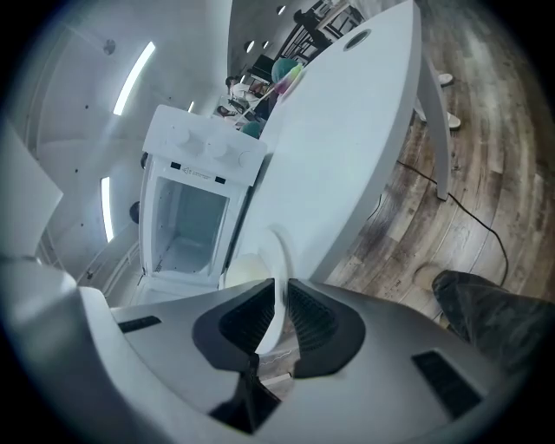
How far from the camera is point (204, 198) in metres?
0.490

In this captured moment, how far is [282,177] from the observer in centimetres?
19.8

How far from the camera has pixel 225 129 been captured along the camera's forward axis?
8.09 inches

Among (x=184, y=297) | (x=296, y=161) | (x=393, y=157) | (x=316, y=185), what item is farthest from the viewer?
(x=184, y=297)

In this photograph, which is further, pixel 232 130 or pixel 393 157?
pixel 232 130

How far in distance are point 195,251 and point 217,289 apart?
0.220 meters

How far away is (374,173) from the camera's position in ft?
0.236

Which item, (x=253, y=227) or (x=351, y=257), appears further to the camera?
(x=351, y=257)

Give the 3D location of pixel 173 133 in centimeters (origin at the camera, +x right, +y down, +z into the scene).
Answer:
(-19.0, -14.9, 17.2)

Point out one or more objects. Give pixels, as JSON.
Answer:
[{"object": "food", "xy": [244, 270]}, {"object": "cable", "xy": [481, 223]}]

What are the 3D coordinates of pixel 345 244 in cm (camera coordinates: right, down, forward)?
(4.8, 2.0, 8.9)

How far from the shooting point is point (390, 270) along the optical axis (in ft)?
1.856

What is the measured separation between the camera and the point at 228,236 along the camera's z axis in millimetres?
322

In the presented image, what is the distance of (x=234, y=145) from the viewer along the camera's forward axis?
0.223 m

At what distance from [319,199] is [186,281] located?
1.396 feet

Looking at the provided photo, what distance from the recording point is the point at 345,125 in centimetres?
10.0

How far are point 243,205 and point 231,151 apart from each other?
5.36 inches

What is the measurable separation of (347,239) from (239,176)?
23.3cm
